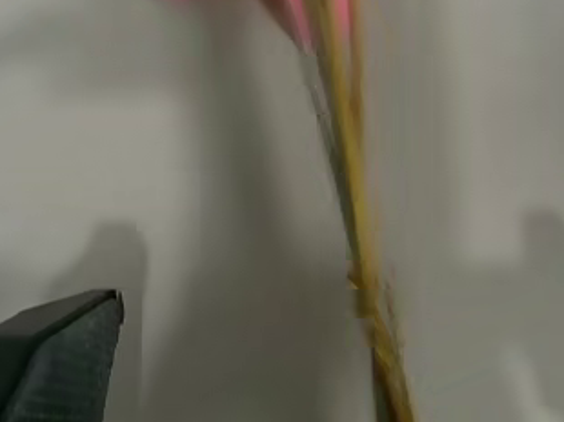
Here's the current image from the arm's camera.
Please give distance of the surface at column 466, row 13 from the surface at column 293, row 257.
about 69 millimeters
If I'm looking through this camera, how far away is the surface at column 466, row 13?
about 159 millimeters
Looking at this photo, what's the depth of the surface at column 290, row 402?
about 126 millimeters
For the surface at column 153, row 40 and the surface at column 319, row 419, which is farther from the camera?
the surface at column 153, row 40
